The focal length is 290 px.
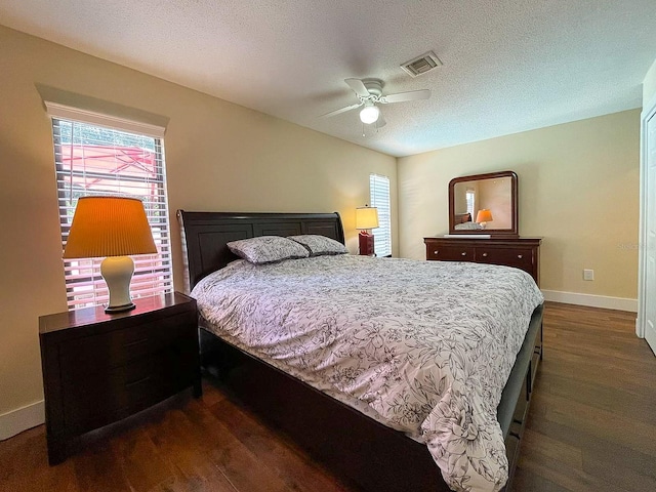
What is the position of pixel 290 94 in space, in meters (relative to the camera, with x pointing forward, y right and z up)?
(2.71, -0.35, 1.40)

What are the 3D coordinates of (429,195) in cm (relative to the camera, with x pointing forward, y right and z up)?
(498, 174, 87)

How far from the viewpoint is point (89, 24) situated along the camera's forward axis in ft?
5.69

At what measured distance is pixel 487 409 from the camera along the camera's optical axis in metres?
0.96

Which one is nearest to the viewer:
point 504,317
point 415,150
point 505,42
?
point 504,317

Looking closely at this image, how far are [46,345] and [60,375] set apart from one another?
0.18 meters

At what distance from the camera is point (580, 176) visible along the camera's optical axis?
3.67 m

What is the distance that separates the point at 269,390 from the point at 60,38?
2535 mm

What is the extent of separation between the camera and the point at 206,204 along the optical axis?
2666mm

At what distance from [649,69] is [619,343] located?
2.33 m

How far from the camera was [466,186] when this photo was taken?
4.53 metres

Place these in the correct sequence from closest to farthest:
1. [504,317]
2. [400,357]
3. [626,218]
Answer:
[400,357], [504,317], [626,218]

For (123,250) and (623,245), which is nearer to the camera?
(123,250)

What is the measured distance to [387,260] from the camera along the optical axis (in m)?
2.93

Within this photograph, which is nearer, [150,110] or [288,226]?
[150,110]

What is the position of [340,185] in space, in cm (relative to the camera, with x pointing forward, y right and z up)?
(413, 18, 86)

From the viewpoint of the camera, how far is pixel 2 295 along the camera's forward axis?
5.69 feet

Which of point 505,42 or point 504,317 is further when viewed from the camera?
point 505,42

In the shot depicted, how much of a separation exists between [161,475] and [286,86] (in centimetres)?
278

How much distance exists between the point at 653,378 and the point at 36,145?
4.41m

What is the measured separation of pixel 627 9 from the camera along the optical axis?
5.62 ft

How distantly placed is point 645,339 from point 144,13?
4.57 meters

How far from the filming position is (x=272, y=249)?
2.61 m
